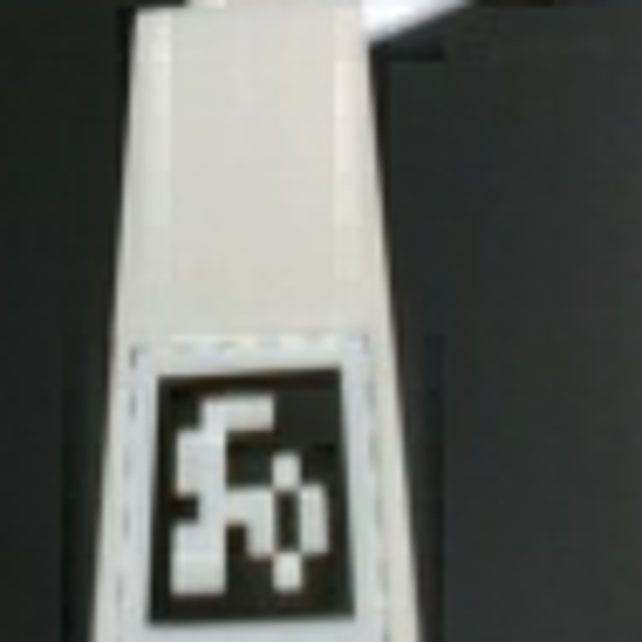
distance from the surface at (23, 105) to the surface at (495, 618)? 12.2 cm.
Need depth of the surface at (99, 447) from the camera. 22.5 cm.
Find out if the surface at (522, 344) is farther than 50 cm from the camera Nope.
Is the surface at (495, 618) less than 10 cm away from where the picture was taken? Nope.
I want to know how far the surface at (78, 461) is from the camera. 22.4 cm.
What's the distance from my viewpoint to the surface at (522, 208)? 24.2 cm.
